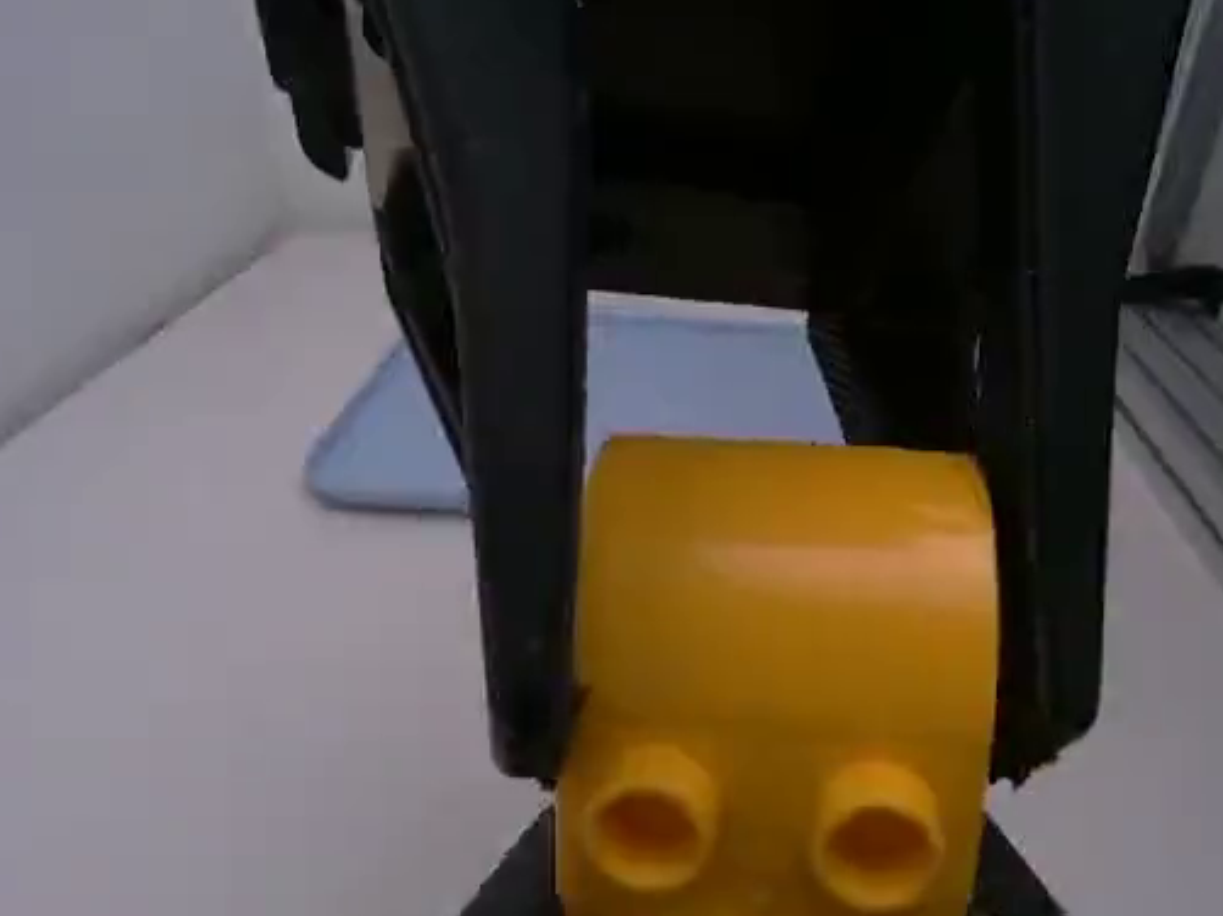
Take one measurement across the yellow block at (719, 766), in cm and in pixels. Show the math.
Real size ≈ 3.1 cm
Edges: (565, 758), (989, 782)
Size in pixels = sqrt((989 - 565)^2 + (782 - 758)^2) = 425 px
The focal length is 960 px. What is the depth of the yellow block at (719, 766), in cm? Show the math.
Depth = focal length * real size / size in pixels = 960 * 3.1 / 425 = 7.0 cm
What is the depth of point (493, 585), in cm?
6.0
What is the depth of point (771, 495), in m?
0.073
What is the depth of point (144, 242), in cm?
67.5
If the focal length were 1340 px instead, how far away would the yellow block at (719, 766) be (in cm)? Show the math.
Depth = focal length * real size / size in pixels = 1340 * 3.1 / 425 = 9.8 cm
